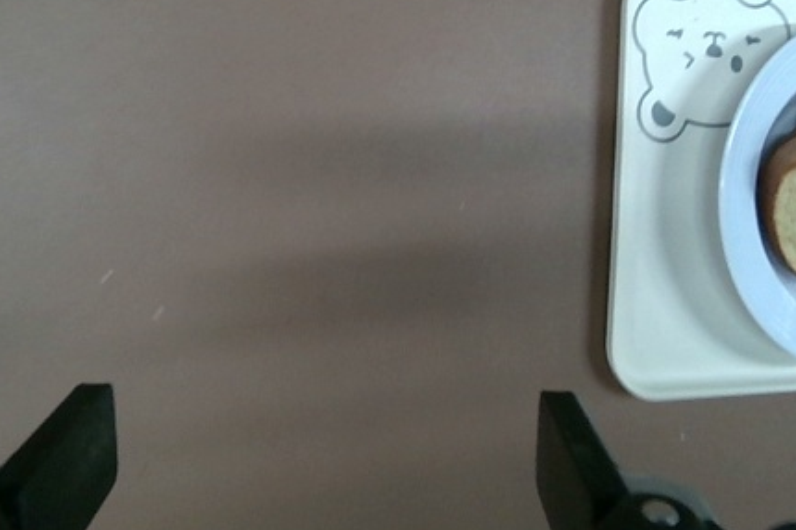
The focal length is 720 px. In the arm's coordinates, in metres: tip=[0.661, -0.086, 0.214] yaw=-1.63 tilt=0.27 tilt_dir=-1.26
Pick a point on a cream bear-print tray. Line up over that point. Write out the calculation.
Cream bear-print tray: pixel (704, 19)
Going straight down, the gripper lands at: (249, 282)
Error right in the image ≈ 0.283 m
Error up in the image ≈ 0.147 m
Image right, in the arm's axes = (cos(yaw), sin(yaw)) = (cos(-1.63), sin(-1.63)) = (-0.059, -0.998)
Image up, in the arm's axes = (-sin(yaw), cos(yaw)) = (0.998, -0.059)
Move = error right × image right + error up × image up = 0.283 × (-0.059, -0.998) + 0.147 × (0.998, -0.059) = (0.130, -0.291) m
New position = tip + move = (0.661, -0.086) + (0.130, -0.291) = (0.791, -0.377) m
Length of the move = √(0.130² + (-0.291)²) = 0.319 m
Lined up to begin with (within 0.02 m)? 0.319 ≥ 0.02, so no
